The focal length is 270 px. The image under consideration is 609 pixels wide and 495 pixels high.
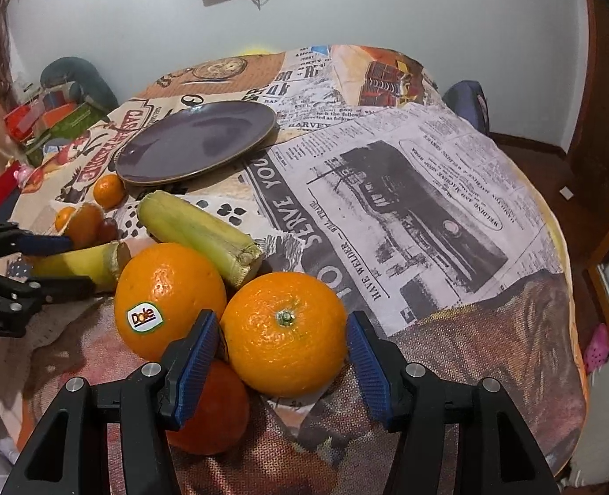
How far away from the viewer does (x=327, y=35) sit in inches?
39.64

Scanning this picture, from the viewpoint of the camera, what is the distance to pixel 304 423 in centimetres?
11.8

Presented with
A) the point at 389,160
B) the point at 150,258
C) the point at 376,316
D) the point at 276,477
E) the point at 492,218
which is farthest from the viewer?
the point at 389,160

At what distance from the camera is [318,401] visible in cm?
12.7

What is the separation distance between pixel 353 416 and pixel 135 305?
0.120 meters

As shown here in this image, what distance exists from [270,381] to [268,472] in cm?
4.7

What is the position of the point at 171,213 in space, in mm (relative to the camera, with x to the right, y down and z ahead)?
(-90, -23, 170)

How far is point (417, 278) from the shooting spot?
16.0cm

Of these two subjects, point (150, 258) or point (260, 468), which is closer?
point (260, 468)

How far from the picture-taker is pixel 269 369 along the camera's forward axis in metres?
0.105

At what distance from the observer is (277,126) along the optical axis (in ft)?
0.963

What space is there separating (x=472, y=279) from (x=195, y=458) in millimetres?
188

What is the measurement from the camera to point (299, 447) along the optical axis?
0.107 metres

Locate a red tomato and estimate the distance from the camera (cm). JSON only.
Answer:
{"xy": [211, 408], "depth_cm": 8.9}

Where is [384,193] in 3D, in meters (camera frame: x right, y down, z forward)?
(0.064, -0.043, 0.210)

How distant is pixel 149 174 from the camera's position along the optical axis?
0.811 feet

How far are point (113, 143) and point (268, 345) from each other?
1.467 ft

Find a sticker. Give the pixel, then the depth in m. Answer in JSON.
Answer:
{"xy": [145, 318], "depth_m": 0.104}
